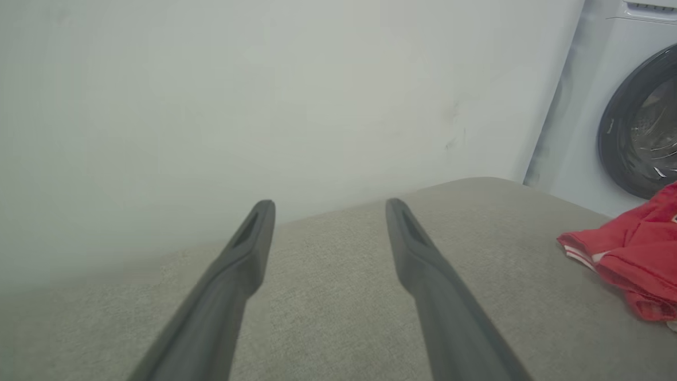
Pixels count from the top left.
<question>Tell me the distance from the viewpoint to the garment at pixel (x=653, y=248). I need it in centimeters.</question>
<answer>27.5 centimeters.</answer>
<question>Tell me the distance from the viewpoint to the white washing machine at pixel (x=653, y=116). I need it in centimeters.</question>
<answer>81.2 centimeters.</answer>
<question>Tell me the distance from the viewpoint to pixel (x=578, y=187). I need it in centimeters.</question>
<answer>93.5 centimeters.</answer>
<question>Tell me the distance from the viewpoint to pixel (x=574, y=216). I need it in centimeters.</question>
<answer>42.5 centimeters.</answer>
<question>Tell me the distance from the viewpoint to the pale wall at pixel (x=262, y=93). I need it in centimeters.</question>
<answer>45.6 centimeters.</answer>
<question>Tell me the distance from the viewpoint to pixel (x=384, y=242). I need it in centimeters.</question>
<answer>34.3 centimeters.</answer>
